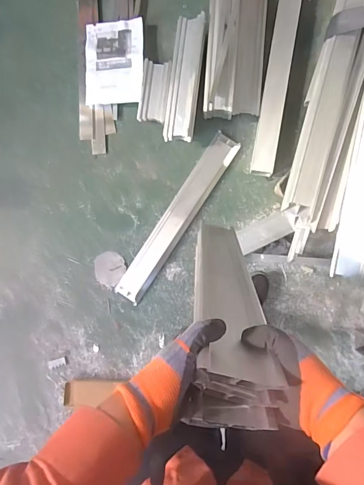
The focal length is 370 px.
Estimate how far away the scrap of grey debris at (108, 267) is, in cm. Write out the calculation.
Opposite edges: (110, 251), (110, 288)
True span ~ 13.3 cm
Apparent span = 288 - 251 = 37 px
Distance = focal length * true span / apparent span = 370 * 13.3 / 37 = 133.0 cm
